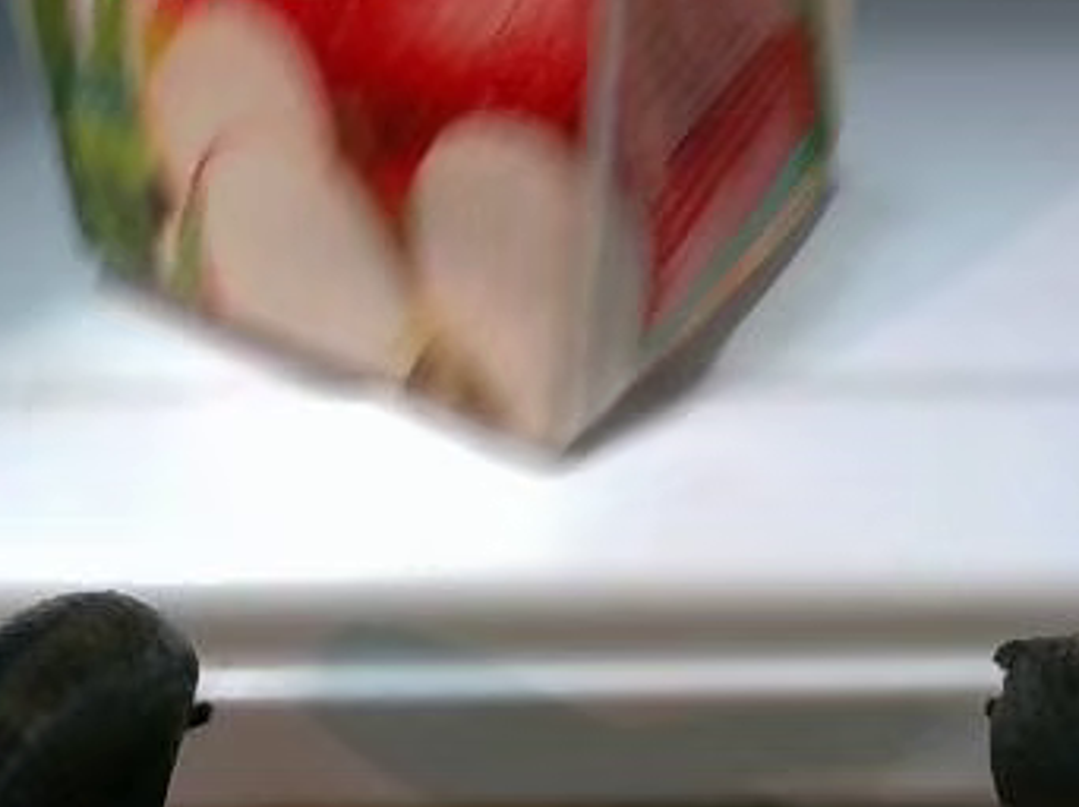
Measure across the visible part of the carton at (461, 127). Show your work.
Real size: about 8.6 cm
Endpoints: (58, 127), (837, 127)
Size in the image = 837 - 58 = 779 px
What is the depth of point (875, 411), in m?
0.134
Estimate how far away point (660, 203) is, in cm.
12.2
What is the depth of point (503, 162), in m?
0.115
